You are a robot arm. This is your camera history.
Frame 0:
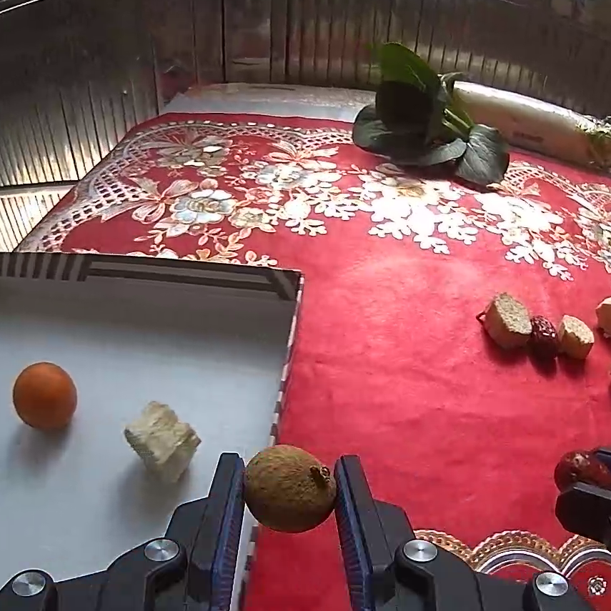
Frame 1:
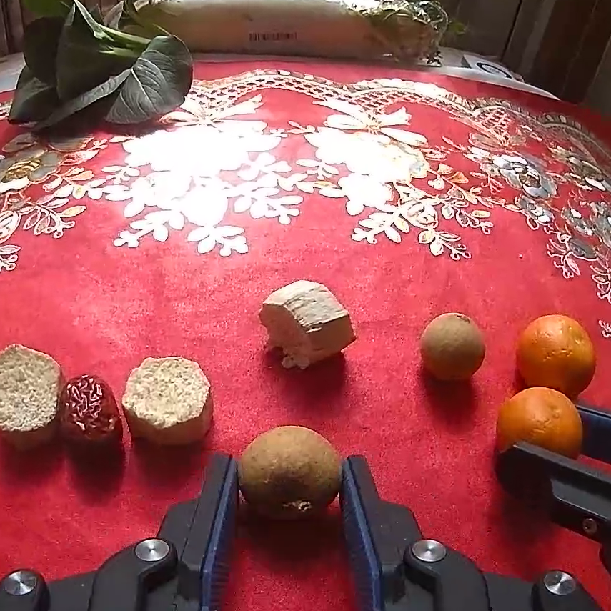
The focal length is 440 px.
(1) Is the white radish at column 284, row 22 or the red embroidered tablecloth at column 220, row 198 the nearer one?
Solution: The red embroidered tablecloth, I think.
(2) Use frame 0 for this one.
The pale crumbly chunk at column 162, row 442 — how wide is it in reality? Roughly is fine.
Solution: Somewhere near 3 cm.
